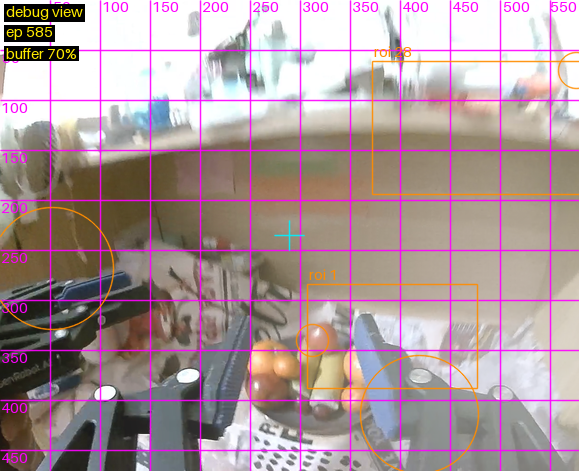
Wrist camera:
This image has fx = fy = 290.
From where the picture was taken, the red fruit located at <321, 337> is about 0.363 meters away.
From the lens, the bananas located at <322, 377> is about 0.330 meters away.
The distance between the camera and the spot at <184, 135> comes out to 0.257 meters.
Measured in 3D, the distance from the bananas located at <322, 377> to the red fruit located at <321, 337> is 0.055 meters.
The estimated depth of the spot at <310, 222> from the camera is 0.474 meters.
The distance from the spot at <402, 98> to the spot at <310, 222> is 0.308 meters.
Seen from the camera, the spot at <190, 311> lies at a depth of 0.463 meters.
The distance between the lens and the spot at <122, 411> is 0.061 meters.
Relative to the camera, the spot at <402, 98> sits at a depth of 0.180 meters.
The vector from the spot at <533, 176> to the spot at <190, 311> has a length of 0.596 meters.
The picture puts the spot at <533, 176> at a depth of 0.296 meters.
